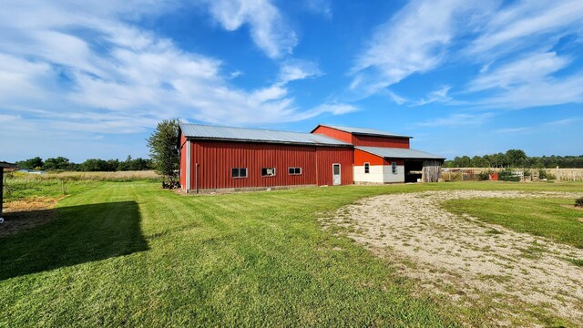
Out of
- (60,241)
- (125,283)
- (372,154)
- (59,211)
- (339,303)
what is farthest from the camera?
(372,154)

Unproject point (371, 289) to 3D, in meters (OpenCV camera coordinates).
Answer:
(1.29, 2.03, 4.09)

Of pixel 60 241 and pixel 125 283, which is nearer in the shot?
pixel 125 283

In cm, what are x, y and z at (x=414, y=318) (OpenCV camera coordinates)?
(161, 202, 330)

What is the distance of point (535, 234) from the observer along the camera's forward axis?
23.8 ft

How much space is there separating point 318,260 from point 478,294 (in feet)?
9.00

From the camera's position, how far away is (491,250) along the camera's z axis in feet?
19.7

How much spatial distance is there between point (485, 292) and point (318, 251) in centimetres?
308

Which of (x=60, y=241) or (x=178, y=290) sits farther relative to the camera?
(x=60, y=241)

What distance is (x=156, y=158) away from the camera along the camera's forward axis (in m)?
29.2

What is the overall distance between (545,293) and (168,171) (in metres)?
31.4

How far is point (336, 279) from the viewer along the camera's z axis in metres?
4.45

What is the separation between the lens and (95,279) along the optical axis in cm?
456

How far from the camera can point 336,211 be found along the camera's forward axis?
11031 millimetres

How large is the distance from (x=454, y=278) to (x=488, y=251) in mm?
2263

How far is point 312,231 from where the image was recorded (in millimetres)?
7641

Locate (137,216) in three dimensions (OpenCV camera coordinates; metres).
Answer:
(-6.31, 2.14, 10.33)

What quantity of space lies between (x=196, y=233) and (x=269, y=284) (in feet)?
13.6

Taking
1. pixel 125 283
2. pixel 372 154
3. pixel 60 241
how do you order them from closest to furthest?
pixel 125 283 → pixel 60 241 → pixel 372 154

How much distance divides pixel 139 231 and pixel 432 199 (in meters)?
14.7

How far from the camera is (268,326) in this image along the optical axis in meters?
3.17

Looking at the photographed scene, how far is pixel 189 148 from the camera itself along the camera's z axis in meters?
20.1

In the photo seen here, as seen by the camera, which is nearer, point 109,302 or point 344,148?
point 109,302
